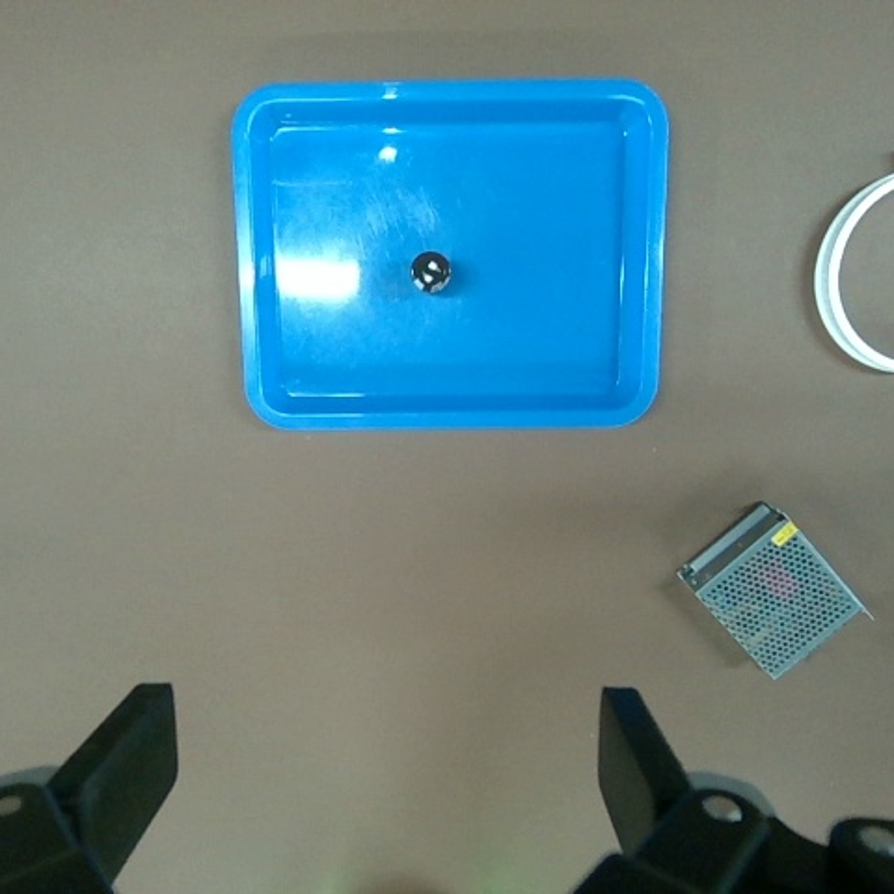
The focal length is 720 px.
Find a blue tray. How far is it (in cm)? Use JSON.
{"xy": [637, 282], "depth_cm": 57.6}
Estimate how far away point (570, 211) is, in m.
0.585
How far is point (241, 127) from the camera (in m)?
0.550
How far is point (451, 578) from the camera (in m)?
0.642
